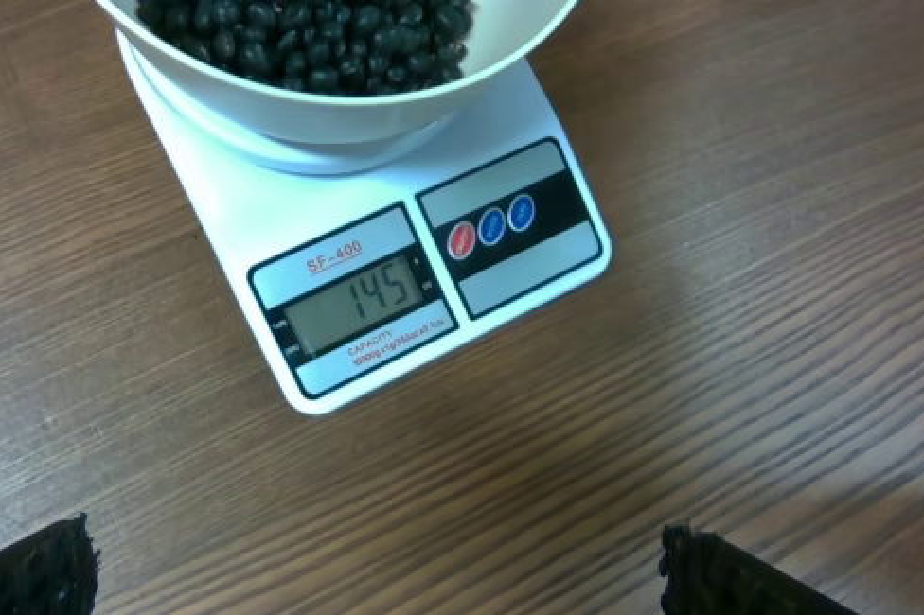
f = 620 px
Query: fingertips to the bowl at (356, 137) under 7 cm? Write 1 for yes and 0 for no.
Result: 0
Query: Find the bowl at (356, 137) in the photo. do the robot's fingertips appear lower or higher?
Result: Lower.
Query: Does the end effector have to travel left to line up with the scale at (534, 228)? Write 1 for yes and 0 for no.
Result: 0
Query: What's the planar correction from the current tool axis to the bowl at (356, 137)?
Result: Left 1.1 cm, then up 4.5 cm.
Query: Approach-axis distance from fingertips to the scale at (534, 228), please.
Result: 17.9 cm.
